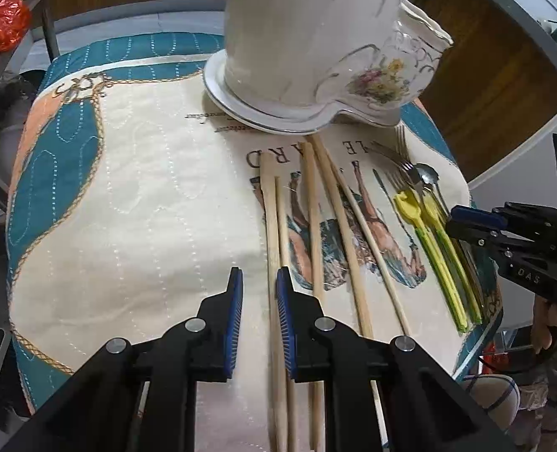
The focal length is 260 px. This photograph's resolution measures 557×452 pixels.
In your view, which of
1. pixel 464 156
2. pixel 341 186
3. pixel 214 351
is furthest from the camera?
pixel 464 156

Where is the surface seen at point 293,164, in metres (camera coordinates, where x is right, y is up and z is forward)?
(0.010, 0.041, 0.170)

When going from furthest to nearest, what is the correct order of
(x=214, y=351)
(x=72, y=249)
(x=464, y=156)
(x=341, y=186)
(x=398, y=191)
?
1. (x=464, y=156)
2. (x=398, y=191)
3. (x=341, y=186)
4. (x=72, y=249)
5. (x=214, y=351)

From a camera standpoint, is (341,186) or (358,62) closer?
(358,62)

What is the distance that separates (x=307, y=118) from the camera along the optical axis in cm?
15.9

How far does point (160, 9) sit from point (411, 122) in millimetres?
1502

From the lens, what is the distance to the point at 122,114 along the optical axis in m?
0.14

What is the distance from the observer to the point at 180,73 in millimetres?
164

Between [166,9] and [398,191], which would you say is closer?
[398,191]

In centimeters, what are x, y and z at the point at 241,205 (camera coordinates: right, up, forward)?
(-2.1, 1.2, 14.6)

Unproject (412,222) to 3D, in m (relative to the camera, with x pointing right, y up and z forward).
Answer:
(0.111, 0.002, 0.194)

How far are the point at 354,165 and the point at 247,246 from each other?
0.358ft

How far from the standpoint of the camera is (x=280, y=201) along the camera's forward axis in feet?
0.51

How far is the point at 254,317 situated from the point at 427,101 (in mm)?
615

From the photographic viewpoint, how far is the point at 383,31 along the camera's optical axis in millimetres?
95

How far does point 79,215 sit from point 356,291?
16.5 cm

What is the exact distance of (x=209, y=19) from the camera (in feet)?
3.46

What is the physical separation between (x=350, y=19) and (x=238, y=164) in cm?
10.6

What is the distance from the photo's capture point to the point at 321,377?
6.6 cm

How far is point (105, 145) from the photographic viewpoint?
0.414ft

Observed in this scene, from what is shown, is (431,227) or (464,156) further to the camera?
(464,156)

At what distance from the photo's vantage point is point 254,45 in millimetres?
108

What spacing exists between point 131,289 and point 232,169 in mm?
90
